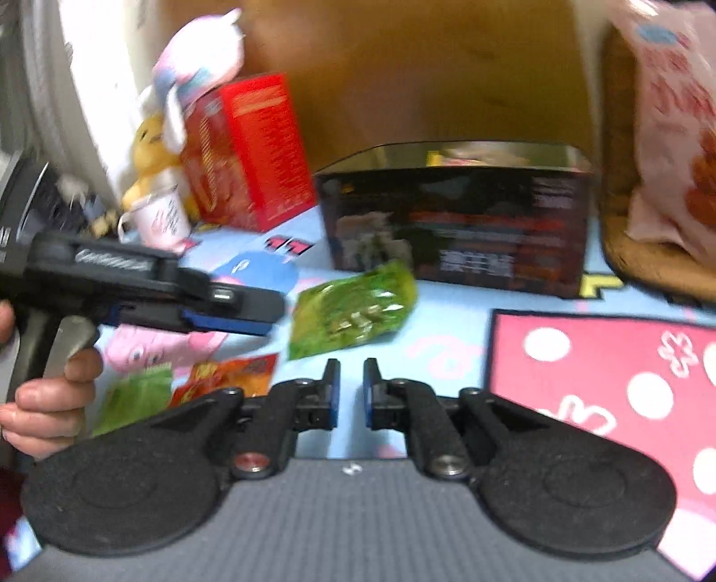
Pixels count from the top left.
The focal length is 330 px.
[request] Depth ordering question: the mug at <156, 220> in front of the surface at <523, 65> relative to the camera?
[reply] no
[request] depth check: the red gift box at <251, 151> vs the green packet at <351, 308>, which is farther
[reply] the red gift box
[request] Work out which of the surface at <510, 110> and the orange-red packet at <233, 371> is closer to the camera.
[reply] the orange-red packet at <233, 371>
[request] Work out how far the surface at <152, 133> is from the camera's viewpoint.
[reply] 0.441 meters
